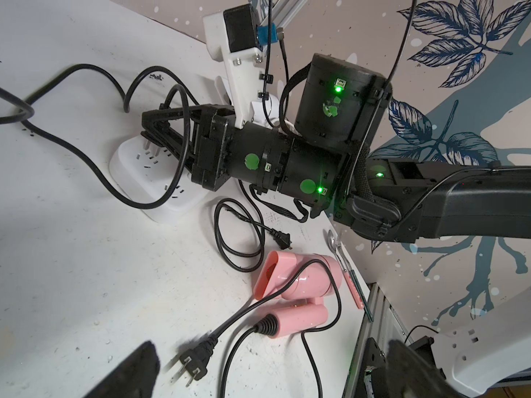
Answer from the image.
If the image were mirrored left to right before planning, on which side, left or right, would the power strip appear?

right

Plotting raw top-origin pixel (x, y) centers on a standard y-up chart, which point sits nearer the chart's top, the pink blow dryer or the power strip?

the pink blow dryer

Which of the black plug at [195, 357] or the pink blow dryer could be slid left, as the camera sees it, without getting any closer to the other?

the black plug

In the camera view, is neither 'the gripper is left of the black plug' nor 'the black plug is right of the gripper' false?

no

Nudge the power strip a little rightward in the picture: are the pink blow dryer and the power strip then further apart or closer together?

closer together

